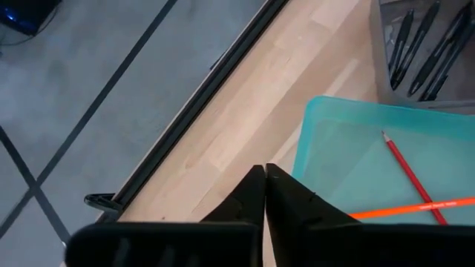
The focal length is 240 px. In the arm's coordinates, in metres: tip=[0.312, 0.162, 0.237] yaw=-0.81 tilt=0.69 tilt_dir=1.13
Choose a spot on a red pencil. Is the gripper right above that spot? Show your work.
Red pencil: pixel (427, 199)
Going straight down, the gripper lands at: (298, 198)
Offset right in the image ≈ 0.155 m
Offset up in the image ≈ -0.005 m
Image right, in the arm's axes = (cos(yaw), sin(yaw)) = (cos(-0.81), sin(-0.81)) = (0.689, -0.724)
Image up, in the arm's axes = (-sin(yaw), cos(yaw)) = (0.724, 0.689)
Move = offset right × image right + offset up × image up = 0.155 × (0.689, -0.724) + (-0.005) × (0.724, 0.689) = (0.103, -0.116) m
Target = tip + move = (0.312, 0.162) + (0.103, -0.116) = (0.415, 0.046) m
Distance to move = √(0.103² + (-0.116)²) = 0.155 m
Lined up (within 0.02 m)? 0.155 ≥ 0.02, so no
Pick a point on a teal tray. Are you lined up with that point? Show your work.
Teal tray: pixel (346, 167)
Going straight down, the gripper lands at: (298, 198)
Offset right in the image ≈ 0.068 m
Offset up in the image ≈ 0.039 m
Image right, in the arm's axes = (cos(yaw), sin(yaw)) = (cos(-0.81), sin(-0.81)) = (0.689, -0.724)
Image up, in the arm's axes = (-sin(yaw), cos(yaw)) = (0.724, 0.689)
Move = offset right × image right + offset up × image up = 0.068 × (0.689, -0.724) + 0.039 × (0.724, 0.689) = (0.075, -0.022) m
Target = tip + move = (0.312, 0.162) + (0.075, -0.022) = (0.387, 0.140) m
Distance to move = √(0.075² + (-0.022)²) = 0.078 m
Lined up (within 0.02 m)? 0.078 ≥ 0.02, so no
